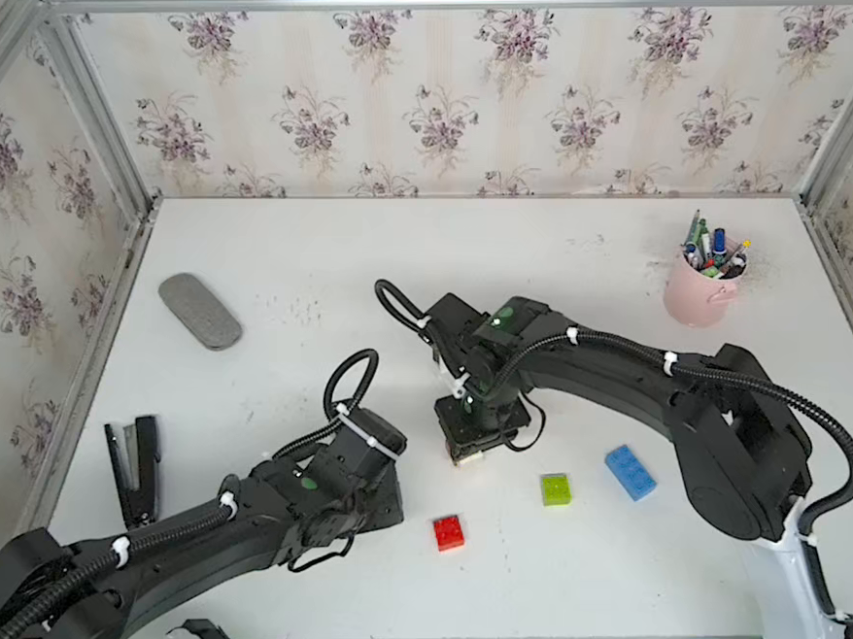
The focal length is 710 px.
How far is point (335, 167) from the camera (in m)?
1.205
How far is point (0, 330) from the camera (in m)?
0.898
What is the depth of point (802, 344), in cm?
106.4
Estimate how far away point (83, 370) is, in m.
1.048
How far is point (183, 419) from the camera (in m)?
0.945
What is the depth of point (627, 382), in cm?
58.2
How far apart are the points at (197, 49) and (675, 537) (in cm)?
93.5
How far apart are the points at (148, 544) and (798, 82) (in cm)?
107.3
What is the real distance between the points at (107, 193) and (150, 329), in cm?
27.1
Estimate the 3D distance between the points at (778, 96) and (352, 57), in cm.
66.9
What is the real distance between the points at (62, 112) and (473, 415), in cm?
76.2
